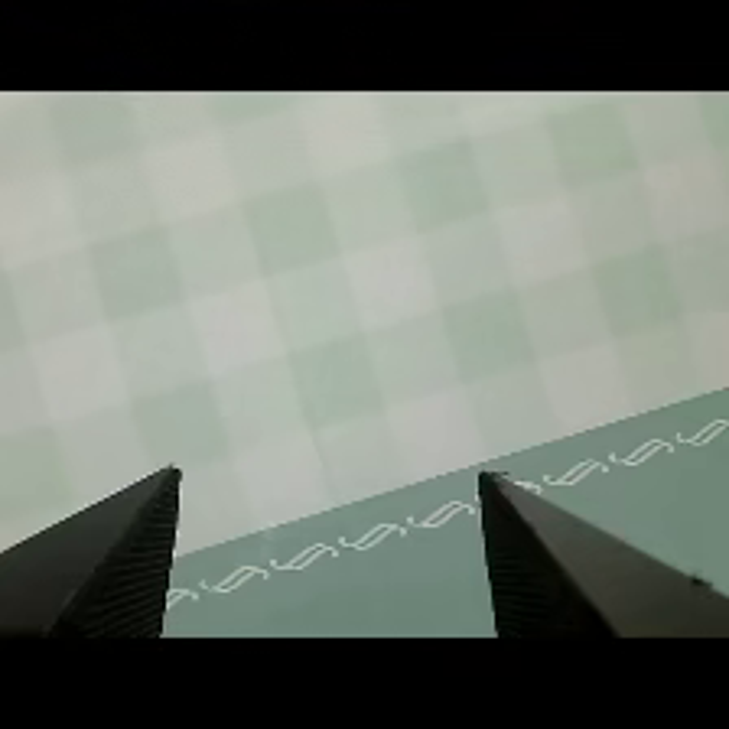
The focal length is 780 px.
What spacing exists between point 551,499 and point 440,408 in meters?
0.070

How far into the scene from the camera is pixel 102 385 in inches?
14.58

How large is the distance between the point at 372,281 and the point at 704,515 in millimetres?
199

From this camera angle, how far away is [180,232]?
0.374 m

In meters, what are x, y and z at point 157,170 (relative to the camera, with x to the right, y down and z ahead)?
(-0.087, -0.099, 0.375)

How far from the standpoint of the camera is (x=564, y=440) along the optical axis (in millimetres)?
380

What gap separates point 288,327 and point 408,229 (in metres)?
0.075

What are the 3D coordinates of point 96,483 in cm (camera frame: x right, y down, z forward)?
(-11.5, 5.0, 36.9)

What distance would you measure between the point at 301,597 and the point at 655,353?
0.209 meters

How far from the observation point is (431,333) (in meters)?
0.378

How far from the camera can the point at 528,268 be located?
1.252ft

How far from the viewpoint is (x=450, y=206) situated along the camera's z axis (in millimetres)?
381

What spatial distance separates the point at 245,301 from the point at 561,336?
154mm

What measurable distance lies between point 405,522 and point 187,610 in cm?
11.1

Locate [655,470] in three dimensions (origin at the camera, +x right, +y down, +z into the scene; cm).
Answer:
(15.5, 4.6, 38.2)

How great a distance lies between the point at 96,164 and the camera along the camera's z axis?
0.374 metres

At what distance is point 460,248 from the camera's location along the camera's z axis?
0.380 metres

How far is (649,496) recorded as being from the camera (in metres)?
0.381
